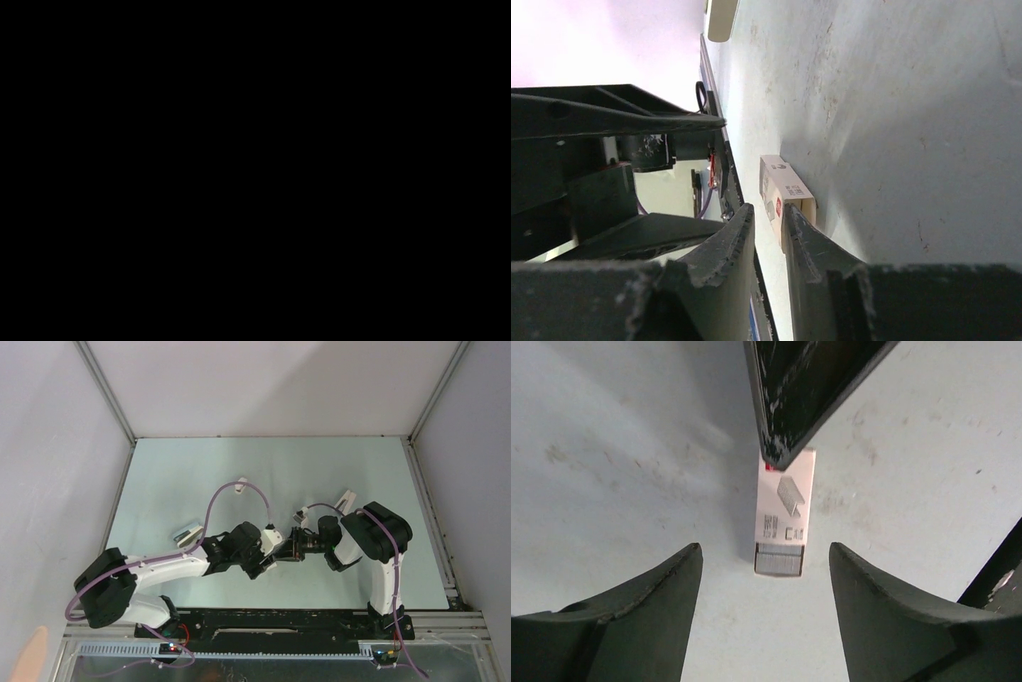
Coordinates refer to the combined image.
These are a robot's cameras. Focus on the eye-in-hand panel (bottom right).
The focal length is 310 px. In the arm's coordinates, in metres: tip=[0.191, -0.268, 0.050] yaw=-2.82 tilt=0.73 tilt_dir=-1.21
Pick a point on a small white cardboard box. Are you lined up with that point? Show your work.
Small white cardboard box: pixel (787, 505)
Where the gripper would land if it went straight down: (767, 535)
Gap right in the picture ≈ 0.011 m
Gap up in the picture ≈ 0.017 m
Picture right, in the arm's axes = (cos(yaw), sin(yaw)) = (cos(-2.82), sin(-2.82)) = (-0.949, -0.316)
Picture up, in the arm's axes = (-sin(yaw), cos(yaw)) = (0.316, -0.949)
Move = gap right × picture right + gap up × picture up = 0.011 × (-0.949, -0.316) + 0.017 × (0.316, -0.949) = (-0.005, -0.020) m
Goal = tip + move = (0.191, -0.268) + (-0.005, -0.020) = (0.186, -0.288) m
Length of the move = √((-0.005)² + (-0.020)²) = 0.021 m
Lined up (within 0.02 m)? 0.021 ≥ 0.02, so no
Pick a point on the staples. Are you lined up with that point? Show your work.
Staples: pixel (778, 559)
Where the gripper would land if it went straight down: (767, 535)
Gap right in the picture ≈ 0.005 m
Gap up in the picture ≈ -0.015 m
Picture right, in the arm's axes = (cos(yaw), sin(yaw)) = (cos(-2.82), sin(-2.82)) = (-0.949, -0.316)
Picture up, in the arm's axes = (-sin(yaw), cos(yaw)) = (0.316, -0.949)
Move = gap right × picture right + gap up × picture up = 0.005 × (-0.949, -0.316) + (-0.015) × (0.316, -0.949) = (-0.009, 0.013) m
Goal = tip + move = (0.191, -0.268) + (-0.009, 0.013) = (0.182, -0.255) m
Length of the move = √((-0.009)² + 0.013²) = 0.016 m
Lined up (within 0.02 m)? 0.016 < 0.02, so yes
